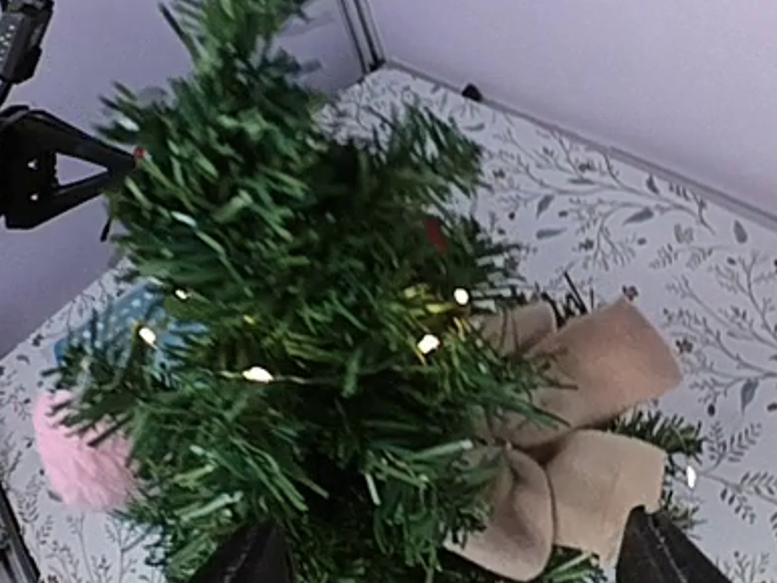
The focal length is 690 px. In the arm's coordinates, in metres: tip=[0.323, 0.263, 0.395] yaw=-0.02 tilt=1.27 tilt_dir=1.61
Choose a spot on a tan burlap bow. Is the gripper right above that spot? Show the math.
Tan burlap bow: at (570, 485)
Going straight down, the gripper lands: below the picture
Gap right in the picture ≈ 0.017 m
Gap up in the picture ≈ 0.053 m
Picture right, in the arm's axes = (cos(yaw), sin(yaw)) = (cos(-0.02), sin(-0.02)) = (1.000, -0.020)
Picture up, in the arm's axes = (-sin(yaw), cos(yaw)) = (0.020, 1.000)
Move = gap right × picture right + gap up × picture up = 0.017 × (1.000, -0.020) + 0.053 × (0.020, 1.000) = (0.018, 0.053) m
Target = tip + move = (0.323, 0.263) + (0.018, 0.053) = (0.341, 0.316) m
Distance to move = √(0.018² + 0.053²) = 0.056 m
Lined up (within 0.02 m)? 0.056 ≥ 0.02, so no
